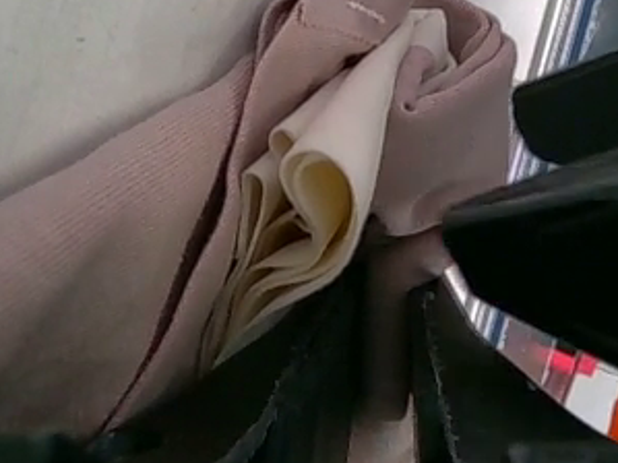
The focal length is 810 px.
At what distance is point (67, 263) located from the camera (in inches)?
3.24

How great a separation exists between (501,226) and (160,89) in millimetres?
44

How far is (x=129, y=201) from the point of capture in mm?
88

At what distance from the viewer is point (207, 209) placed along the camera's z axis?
0.338 feet

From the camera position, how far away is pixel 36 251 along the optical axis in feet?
0.256

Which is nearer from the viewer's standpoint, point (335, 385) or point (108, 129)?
point (108, 129)

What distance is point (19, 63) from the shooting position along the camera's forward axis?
2.79 inches

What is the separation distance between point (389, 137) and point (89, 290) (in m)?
0.047

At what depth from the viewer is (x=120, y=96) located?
0.084m

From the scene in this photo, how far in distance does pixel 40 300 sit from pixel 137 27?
0.028 m

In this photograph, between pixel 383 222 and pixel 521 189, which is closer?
pixel 521 189

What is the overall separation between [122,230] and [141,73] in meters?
0.017

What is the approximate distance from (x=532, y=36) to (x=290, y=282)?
0.653 feet

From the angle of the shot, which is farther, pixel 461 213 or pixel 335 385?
pixel 335 385

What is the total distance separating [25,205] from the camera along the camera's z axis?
0.253ft

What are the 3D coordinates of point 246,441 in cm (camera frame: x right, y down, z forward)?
(-0.5, 1.9, 7.7)

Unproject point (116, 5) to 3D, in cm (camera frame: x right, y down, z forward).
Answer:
(-1.8, -2.2, 7.9)

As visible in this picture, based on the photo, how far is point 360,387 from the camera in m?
0.137

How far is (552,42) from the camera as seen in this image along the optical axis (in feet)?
0.998

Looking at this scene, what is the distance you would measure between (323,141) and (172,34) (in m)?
0.022

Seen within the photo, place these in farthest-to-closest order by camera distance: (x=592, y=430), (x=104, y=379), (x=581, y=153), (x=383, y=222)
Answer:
(x=581, y=153)
(x=383, y=222)
(x=104, y=379)
(x=592, y=430)

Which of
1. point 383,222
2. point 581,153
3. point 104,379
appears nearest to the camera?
point 104,379

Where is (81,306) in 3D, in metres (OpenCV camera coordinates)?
(-0.023, 0.007, 0.087)
